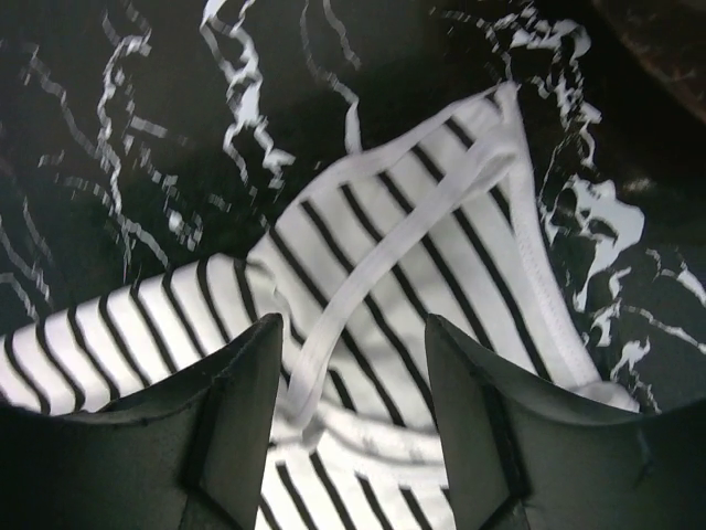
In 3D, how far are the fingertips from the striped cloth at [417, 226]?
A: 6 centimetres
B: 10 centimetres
A

